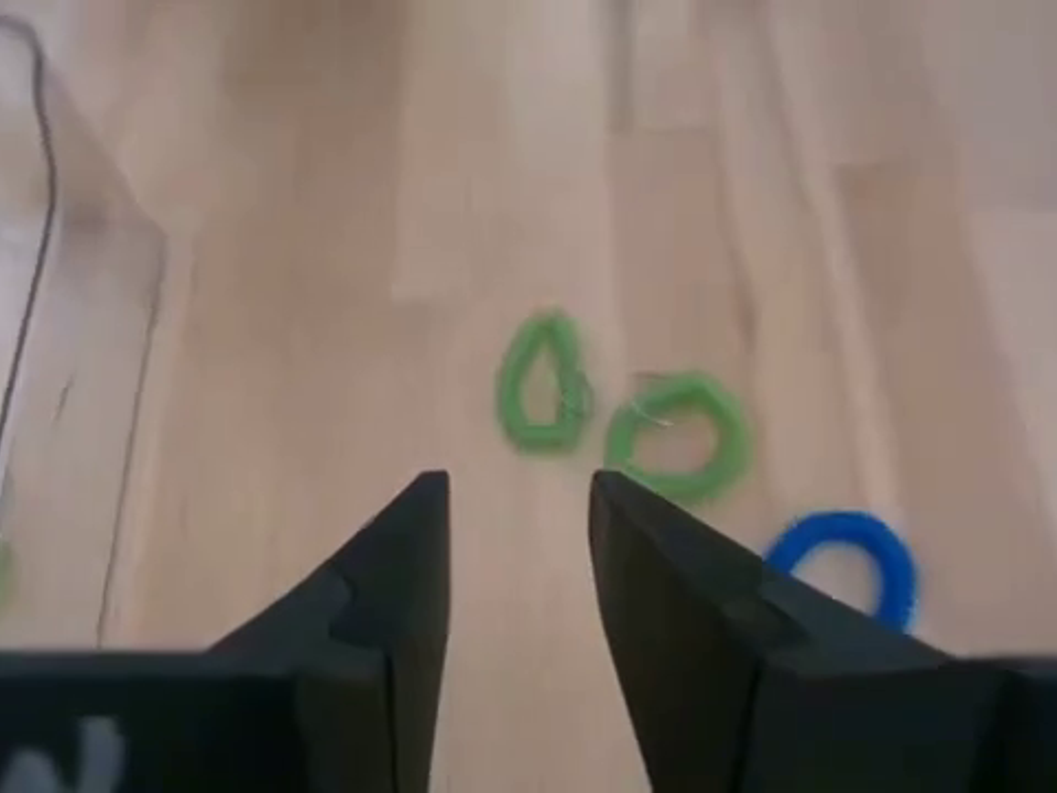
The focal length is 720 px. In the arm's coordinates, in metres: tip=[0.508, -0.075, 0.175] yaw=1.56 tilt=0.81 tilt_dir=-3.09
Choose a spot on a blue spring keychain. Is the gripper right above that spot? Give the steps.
Blue spring keychain: at (842, 565)
Where the gripper would land: (499, 644)
Error right in the image ~ 0.125 m
Error up in the image ~ 0.025 m
Image right, in the arm's axes = (cos(yaw), sin(yaw)) = (cos(1.56), sin(1.56)) = (0.011, 1.000)
Image up, in the arm's axes = (-sin(yaw), cos(yaw)) = (-1.000, 0.011)
Move = error right * image right + error up * image up = 0.125 * (0.011, 1.000) + 0.025 * (-1.000, 0.011) = (-0.024, 0.125) m
Target = tip + move = (0.508, -0.075) + (-0.024, 0.125) = (0.484, 0.050) m
Length of the move = sqrt((-0.024)**2 + 0.125**2) = 0.127 m
Lined up (within 0.02 m)? 0.127 >= 0.02, so no
